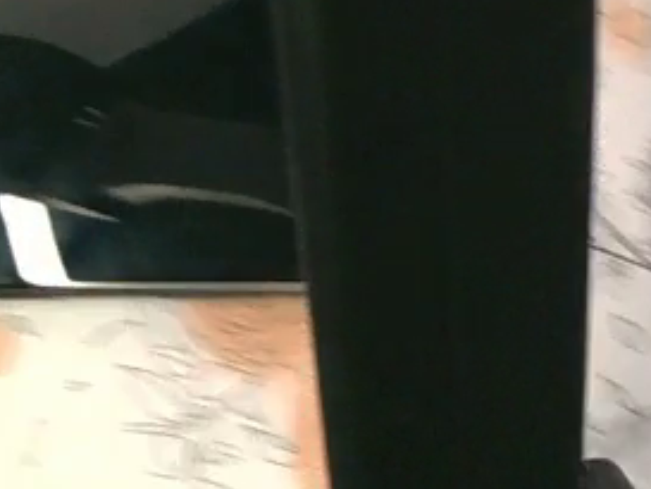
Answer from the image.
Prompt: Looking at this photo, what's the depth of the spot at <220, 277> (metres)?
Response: About 0.218 m.

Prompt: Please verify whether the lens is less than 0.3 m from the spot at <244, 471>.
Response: Yep.

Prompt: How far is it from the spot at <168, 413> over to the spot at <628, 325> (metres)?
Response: About 0.097 m.

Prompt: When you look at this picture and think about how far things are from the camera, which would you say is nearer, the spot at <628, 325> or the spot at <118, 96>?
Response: The spot at <628, 325>.

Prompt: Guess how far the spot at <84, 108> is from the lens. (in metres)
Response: About 0.235 m.

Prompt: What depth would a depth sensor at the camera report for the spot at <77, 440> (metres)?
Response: About 0.230 m.

